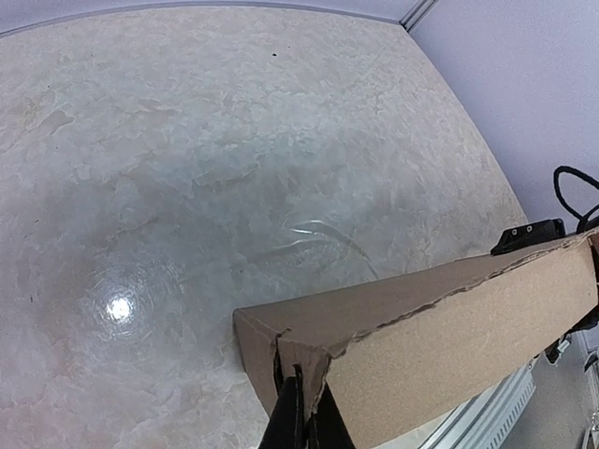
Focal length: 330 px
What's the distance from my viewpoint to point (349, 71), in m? Somewhere near 0.520m.
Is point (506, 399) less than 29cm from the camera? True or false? false
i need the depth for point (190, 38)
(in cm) 40.1cm or so.
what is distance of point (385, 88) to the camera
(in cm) It's 54.8cm away.
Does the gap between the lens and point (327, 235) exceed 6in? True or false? true
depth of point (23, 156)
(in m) Maybe 0.251m.
